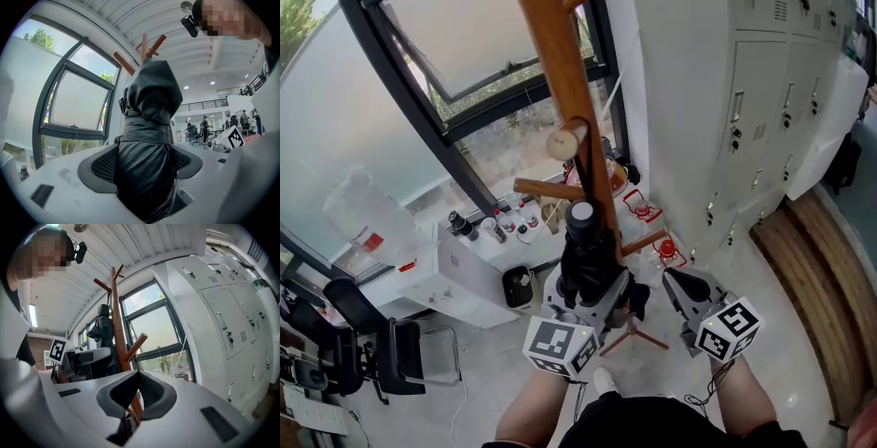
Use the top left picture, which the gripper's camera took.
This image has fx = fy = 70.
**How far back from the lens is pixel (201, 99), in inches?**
approx. 215.6in

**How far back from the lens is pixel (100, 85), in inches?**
approx. 37.7in

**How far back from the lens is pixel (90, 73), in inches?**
approx. 29.7in

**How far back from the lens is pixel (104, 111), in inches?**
approx. 42.6in

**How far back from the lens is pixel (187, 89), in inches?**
approx. 254.9in

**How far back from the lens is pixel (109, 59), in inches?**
approx. 42.9in

